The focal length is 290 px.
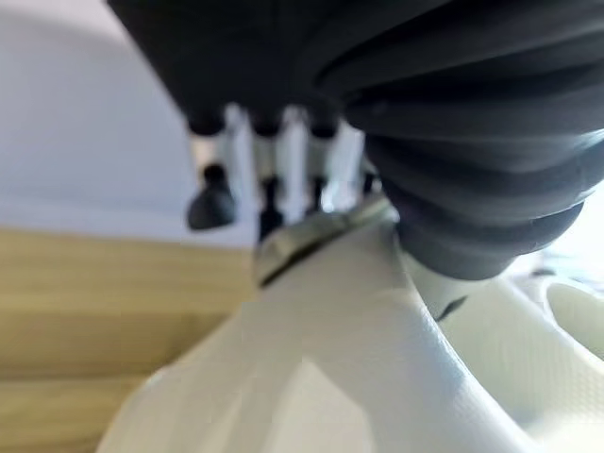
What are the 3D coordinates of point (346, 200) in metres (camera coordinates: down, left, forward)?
(-0.021, -0.018, 0.142)

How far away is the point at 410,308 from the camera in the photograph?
76 mm

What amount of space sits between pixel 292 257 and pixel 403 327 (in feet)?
0.19

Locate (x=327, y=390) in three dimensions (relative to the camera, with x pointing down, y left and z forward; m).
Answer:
(0.034, -0.004, 0.068)

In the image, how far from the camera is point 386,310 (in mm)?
76

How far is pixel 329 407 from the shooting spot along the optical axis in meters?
0.07

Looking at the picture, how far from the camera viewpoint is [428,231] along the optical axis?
0.08m

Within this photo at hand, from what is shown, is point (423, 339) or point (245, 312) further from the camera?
point (245, 312)

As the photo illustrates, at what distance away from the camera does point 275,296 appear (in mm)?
96

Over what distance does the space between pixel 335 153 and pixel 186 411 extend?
107 millimetres

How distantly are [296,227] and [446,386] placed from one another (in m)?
0.08

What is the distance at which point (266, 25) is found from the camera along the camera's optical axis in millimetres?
66

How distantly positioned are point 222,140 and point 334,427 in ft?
0.35

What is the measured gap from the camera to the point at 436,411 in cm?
6.1

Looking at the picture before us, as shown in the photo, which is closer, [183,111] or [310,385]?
[310,385]

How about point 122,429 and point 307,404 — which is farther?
point 122,429

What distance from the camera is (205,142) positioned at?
12.0 cm

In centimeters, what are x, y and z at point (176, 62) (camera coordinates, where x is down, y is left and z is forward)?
(-4.8, 3.5, 7.8)

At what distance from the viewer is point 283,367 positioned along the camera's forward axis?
7.6 cm
